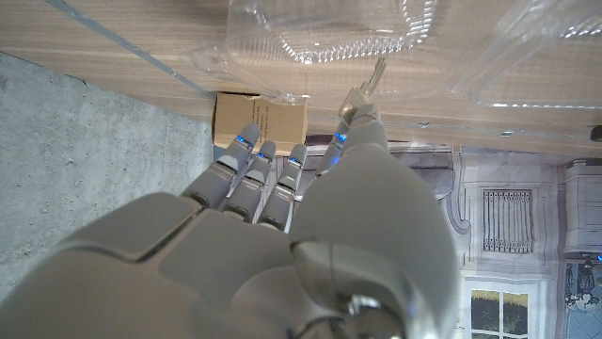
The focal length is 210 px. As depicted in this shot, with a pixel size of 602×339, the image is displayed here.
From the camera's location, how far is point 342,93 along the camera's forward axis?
0.30 m

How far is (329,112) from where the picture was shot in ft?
1.36

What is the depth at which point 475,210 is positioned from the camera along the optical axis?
694 millimetres

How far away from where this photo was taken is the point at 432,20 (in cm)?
14.1

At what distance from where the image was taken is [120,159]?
45.8 cm

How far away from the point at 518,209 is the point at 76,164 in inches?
45.37

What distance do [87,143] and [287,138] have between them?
0.38 meters

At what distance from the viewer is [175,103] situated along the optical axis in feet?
1.55

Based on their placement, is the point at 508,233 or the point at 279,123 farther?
the point at 508,233

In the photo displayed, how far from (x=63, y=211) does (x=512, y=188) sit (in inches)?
45.00

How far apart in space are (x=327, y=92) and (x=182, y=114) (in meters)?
0.48

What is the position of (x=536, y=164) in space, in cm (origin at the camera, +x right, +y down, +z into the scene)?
(74.7, -3.5, 66.7)

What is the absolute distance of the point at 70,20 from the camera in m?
0.19

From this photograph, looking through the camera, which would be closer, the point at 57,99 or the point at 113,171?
the point at 57,99

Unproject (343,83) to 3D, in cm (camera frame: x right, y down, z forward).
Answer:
(5.1, -10.6, 26.0)

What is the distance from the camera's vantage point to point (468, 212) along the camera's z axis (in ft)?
2.28

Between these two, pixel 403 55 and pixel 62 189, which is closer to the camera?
pixel 403 55

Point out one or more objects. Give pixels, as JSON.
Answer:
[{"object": "small silver key", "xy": [369, 81]}]
